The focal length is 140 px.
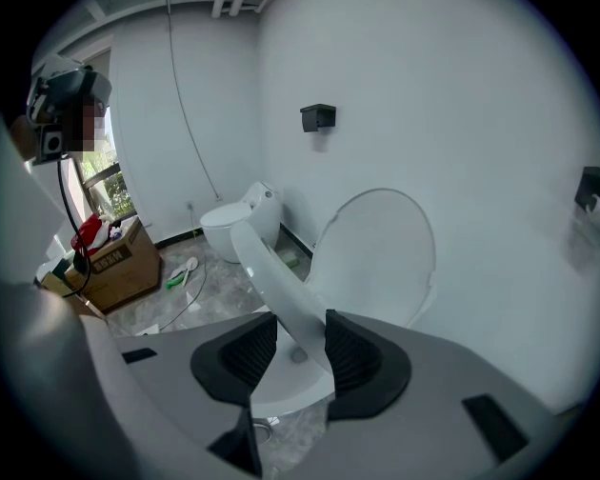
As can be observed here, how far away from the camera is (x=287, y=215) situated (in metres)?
1.40

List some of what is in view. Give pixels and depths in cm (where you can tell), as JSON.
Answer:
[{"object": "grey marble floor", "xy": [214, 286], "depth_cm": 99.1}, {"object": "brown cardboard box", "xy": [115, 263]}]

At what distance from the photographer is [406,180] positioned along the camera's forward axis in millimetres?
433

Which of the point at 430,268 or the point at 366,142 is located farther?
the point at 366,142

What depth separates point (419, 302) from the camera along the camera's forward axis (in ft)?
0.76

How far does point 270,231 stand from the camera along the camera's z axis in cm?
112.2

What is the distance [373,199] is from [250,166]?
1540mm

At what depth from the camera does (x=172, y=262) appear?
3.770ft

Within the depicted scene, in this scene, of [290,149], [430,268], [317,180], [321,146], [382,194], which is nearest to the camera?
[430,268]

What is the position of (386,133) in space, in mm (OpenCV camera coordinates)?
(326, -403, 423)

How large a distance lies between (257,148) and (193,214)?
3.380 feet

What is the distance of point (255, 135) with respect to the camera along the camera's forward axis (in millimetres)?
1296

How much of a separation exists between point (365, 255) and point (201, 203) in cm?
169.6

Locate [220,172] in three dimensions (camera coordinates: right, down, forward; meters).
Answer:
(-0.847, -0.716, 1.338)

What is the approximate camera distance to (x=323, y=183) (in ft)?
2.70

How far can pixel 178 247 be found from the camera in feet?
4.40

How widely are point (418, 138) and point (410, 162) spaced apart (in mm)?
87

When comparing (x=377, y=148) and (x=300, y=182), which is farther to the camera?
(x=300, y=182)
